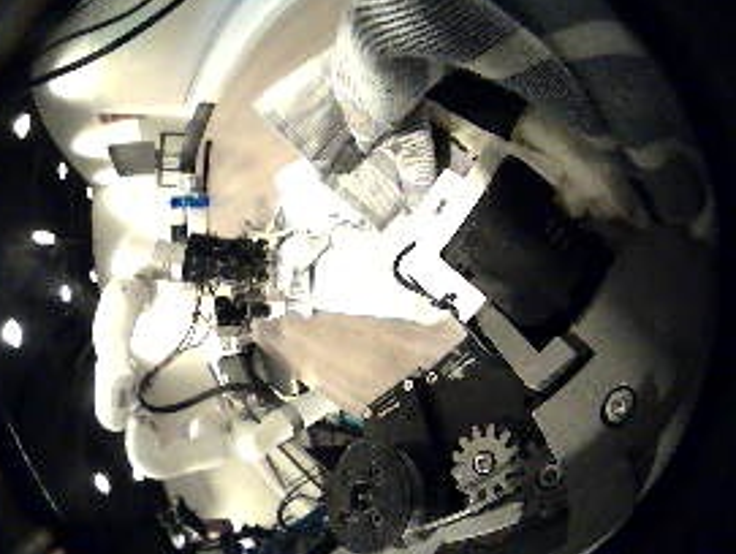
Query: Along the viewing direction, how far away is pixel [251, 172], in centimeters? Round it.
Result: Estimated at 51 cm.
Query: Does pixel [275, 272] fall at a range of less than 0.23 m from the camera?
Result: no
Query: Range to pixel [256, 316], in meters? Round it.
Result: Estimated at 0.33 m.
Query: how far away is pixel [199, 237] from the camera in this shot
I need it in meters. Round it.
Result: The depth is 0.27 m.
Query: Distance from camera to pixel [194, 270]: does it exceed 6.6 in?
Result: yes
